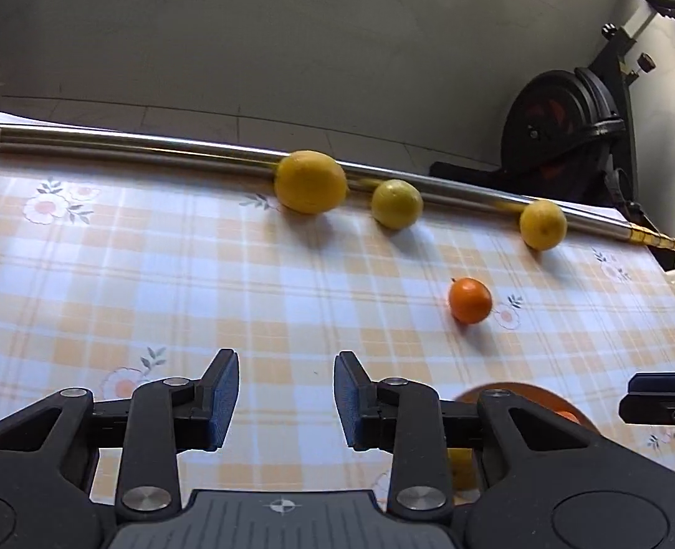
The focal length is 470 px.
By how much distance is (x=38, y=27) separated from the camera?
40.50 inches

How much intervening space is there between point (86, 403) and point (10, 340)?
0.218 metres

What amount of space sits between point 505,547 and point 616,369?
17.72 inches

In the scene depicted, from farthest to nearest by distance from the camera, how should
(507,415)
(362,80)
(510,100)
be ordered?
(510,100), (362,80), (507,415)

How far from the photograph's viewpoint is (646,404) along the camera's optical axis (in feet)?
0.737

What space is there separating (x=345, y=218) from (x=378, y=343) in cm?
13.8

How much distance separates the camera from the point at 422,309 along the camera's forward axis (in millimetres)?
382

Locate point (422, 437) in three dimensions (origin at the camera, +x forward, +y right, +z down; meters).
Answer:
(0.082, 0.016, 0.030)

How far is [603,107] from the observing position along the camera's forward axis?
108.9cm

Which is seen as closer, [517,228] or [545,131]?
[517,228]

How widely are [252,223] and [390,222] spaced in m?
0.128

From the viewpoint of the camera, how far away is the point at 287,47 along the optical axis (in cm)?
128.2

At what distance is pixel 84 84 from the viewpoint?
3.977ft

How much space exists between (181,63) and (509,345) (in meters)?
1.269

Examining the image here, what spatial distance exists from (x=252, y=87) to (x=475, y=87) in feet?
2.499

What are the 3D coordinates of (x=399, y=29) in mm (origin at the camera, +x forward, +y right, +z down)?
(1293, 209, -747)

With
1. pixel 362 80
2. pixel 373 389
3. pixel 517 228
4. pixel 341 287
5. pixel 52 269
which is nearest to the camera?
pixel 373 389

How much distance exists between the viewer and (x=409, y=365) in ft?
1.107

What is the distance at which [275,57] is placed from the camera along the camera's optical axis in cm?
129.9

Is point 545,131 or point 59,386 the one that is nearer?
point 59,386

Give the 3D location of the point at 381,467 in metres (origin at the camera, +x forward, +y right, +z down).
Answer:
(0.275, 0.029, 0.121)

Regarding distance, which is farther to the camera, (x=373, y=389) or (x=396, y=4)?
(x=396, y=4)

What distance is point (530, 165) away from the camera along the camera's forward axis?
4.486 feet
